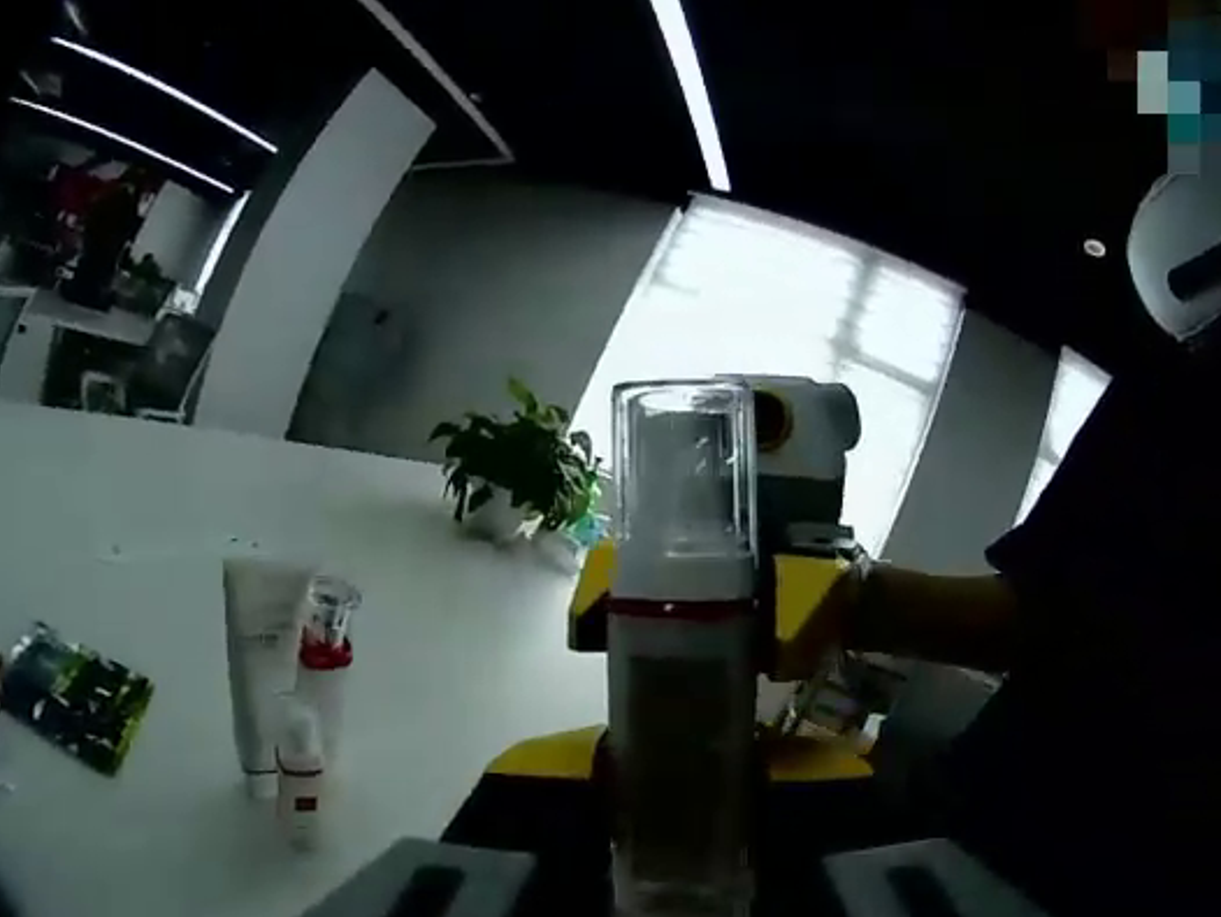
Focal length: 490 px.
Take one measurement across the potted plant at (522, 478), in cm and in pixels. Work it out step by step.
Real span ≈ 32.0 cm
Edge pixels: (482, 414), (555, 530)
Apparent span = sqrt((555 - 482)^2 + (530 - 414)^2) = 137 px
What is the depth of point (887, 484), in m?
2.277
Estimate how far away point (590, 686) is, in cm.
63.4
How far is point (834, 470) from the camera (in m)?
0.199
